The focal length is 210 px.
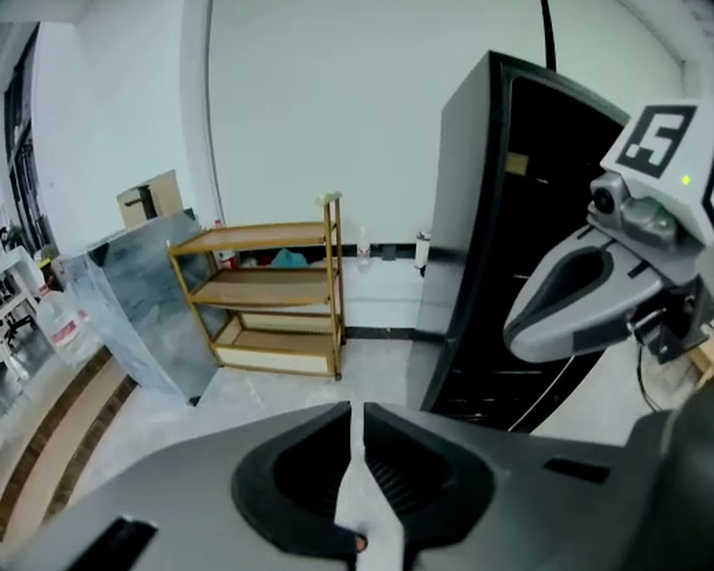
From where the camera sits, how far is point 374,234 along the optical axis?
1.106 metres

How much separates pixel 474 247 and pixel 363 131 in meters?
0.859

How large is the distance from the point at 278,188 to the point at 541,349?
3.863 feet

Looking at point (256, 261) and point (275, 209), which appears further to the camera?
point (256, 261)

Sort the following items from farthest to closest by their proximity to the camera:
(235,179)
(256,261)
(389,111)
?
(256,261), (235,179), (389,111)

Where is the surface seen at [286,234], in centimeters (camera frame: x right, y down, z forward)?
(-25.5, -18.9, 72.2)

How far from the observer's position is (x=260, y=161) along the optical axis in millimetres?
931

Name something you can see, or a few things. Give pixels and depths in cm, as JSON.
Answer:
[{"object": "light wooden three-tier shelf", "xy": [269, 291], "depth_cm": 85.9}]

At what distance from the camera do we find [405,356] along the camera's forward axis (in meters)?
1.095

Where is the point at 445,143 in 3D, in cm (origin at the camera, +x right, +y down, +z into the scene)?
(24.4, -40.0, 49.7)

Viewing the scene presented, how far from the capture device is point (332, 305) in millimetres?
787

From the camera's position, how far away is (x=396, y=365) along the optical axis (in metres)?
1.037

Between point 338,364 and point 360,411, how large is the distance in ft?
0.781

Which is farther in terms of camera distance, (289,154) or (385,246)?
(385,246)

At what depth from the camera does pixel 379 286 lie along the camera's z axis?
3.429 ft

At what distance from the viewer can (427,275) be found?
2.433 feet

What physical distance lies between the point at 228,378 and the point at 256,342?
0.858 ft

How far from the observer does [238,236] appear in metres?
0.773
